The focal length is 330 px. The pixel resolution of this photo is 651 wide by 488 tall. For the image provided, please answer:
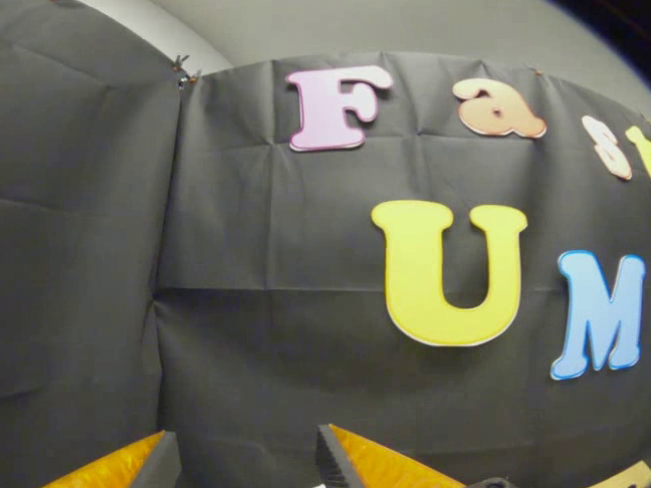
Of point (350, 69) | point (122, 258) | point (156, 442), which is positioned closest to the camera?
point (156, 442)

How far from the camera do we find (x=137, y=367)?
1.921ft

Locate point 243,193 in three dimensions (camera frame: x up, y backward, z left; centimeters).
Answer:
(14.0, -73.8, 18.8)

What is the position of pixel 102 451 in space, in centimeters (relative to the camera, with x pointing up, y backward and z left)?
(-50.3, -42.4, 45.3)

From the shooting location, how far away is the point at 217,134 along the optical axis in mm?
811

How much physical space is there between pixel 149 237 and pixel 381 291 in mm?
564

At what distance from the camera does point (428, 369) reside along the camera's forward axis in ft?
1.913

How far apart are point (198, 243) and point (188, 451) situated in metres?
0.578

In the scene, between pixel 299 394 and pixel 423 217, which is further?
pixel 423 217

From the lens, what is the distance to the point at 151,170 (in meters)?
0.730

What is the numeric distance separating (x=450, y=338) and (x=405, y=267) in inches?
7.34

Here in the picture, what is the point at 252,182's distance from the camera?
745 millimetres

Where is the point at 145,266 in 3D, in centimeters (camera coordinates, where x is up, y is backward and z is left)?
(-5.2, -67.9, 42.8)

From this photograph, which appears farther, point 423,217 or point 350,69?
point 350,69

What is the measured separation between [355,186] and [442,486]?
672 millimetres

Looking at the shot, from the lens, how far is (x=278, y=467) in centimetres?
53.6

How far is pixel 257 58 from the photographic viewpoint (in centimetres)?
239.7

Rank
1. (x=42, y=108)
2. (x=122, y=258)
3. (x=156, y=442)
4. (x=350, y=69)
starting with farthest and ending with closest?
(x=350, y=69) → (x=122, y=258) → (x=42, y=108) → (x=156, y=442)

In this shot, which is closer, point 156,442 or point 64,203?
point 156,442

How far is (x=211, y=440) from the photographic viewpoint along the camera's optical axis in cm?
55.9

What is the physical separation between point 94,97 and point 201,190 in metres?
0.393

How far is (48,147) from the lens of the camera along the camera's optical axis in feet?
1.422

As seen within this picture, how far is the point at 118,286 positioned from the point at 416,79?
3.259ft
